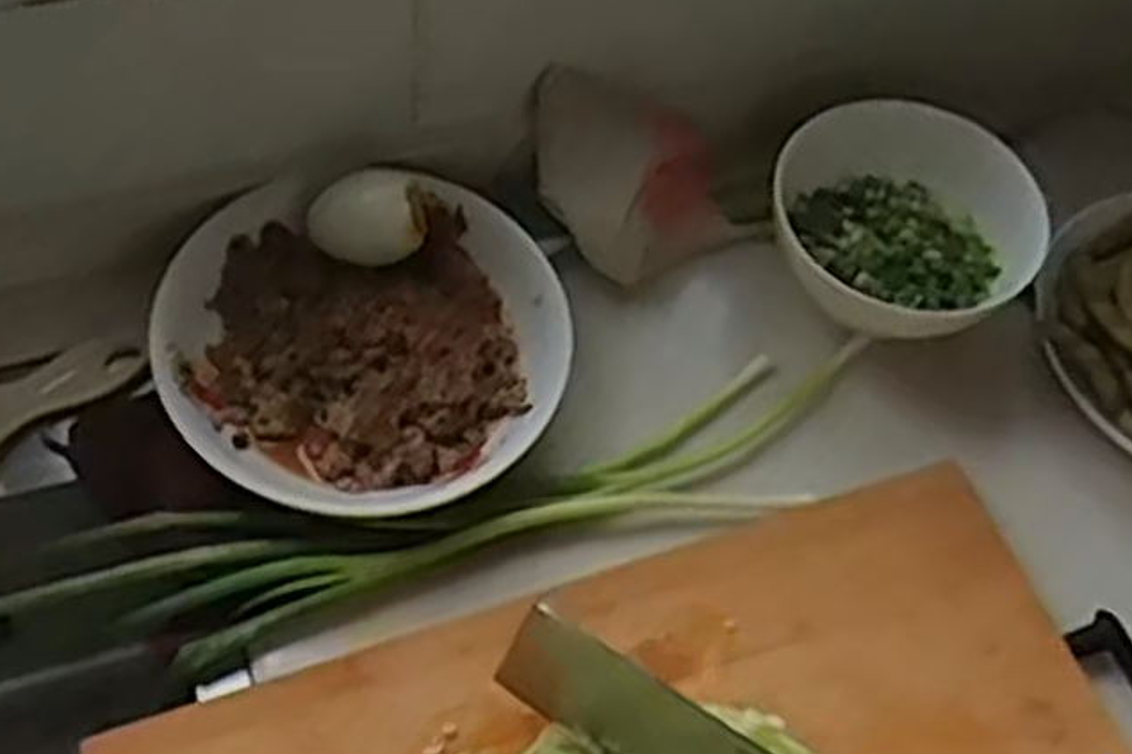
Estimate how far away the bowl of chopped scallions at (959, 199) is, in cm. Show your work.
Opposite edges: (772, 225), (1051, 225)
Actual span: about 13.9 cm
Apparent span = 1051 - 772 = 279 px
Focal length: about 1370 px
Distance = focal length * actual span / apparent span = 1370 * 13.9 / 279 = 68.3 cm
